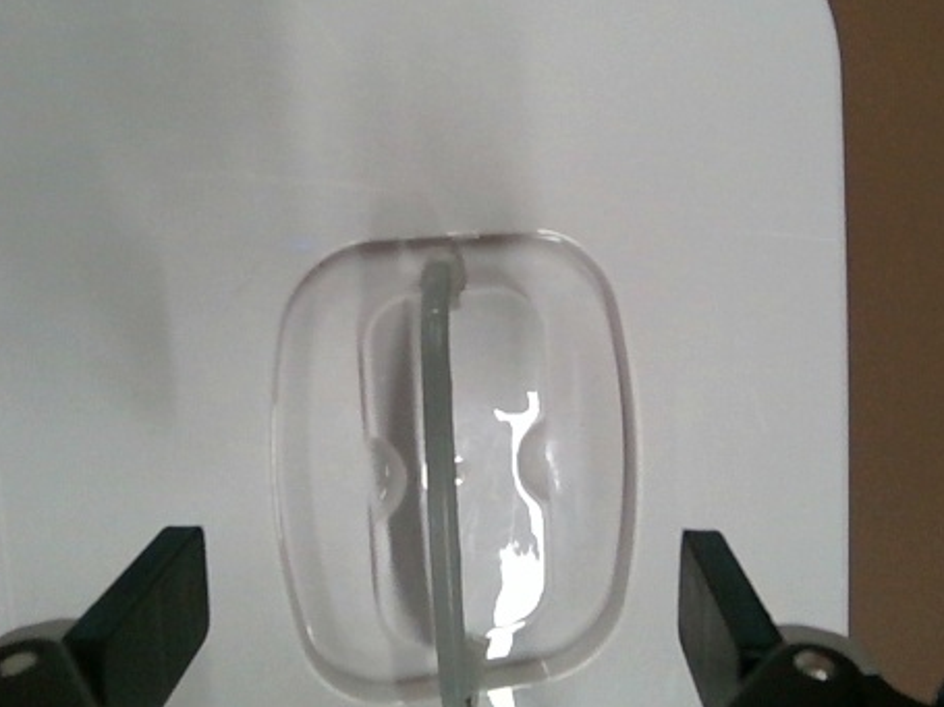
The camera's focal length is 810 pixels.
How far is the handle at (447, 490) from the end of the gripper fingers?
4.3 centimetres
